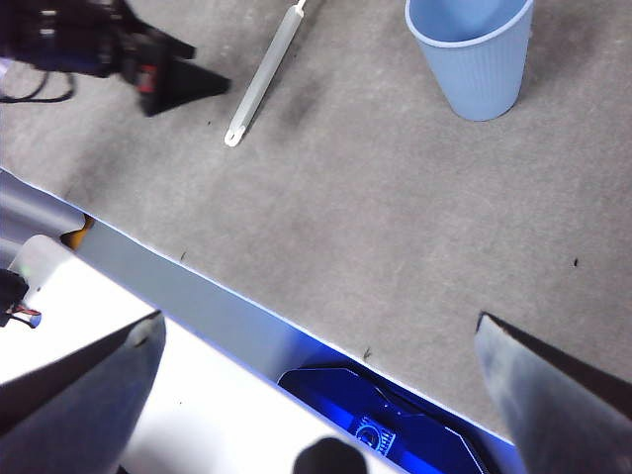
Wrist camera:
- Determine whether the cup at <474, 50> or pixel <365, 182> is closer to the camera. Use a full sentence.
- The cup at <474, 50> and pixel <365, 182> differ in depth, and the closer of them is the cup at <474, 50>.
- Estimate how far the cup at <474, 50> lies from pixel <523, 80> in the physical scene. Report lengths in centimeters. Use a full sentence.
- Taking depth into account, pixel <523, 80> and the cup at <474, 50> are 11.7 centimeters apart.
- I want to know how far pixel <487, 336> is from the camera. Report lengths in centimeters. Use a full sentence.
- In this image, the depth of pixel <487, 336> is roughly 12.4 centimeters.
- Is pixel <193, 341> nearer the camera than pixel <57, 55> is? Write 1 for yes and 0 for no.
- 0
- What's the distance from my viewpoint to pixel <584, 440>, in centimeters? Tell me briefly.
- Along the camera's viewing axis, pixel <584, 440> is 8.8 centimeters out.
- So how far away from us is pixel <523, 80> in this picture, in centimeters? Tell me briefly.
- The camera sees pixel <523, 80> at a depth of 36.8 centimeters.
